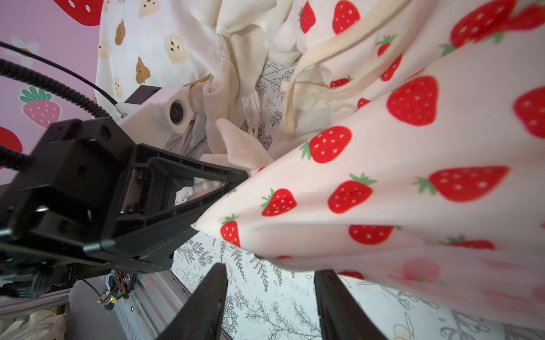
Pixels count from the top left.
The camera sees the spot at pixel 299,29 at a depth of 0.138 m.
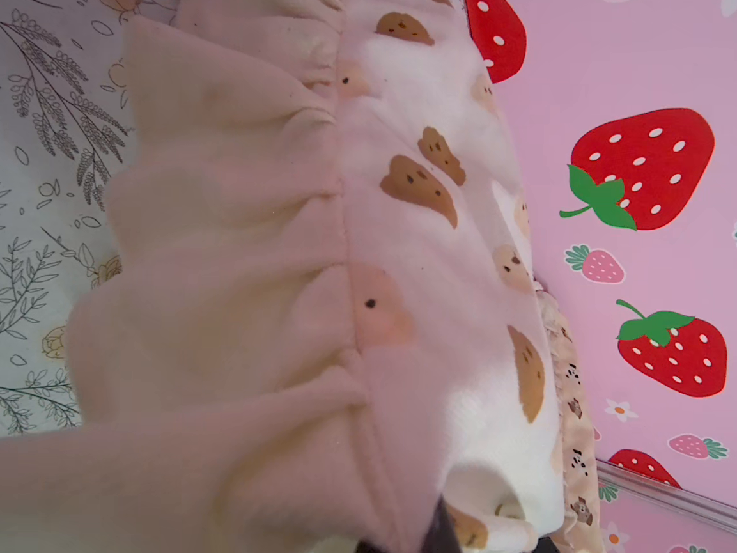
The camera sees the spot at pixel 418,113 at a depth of 0.229 m.
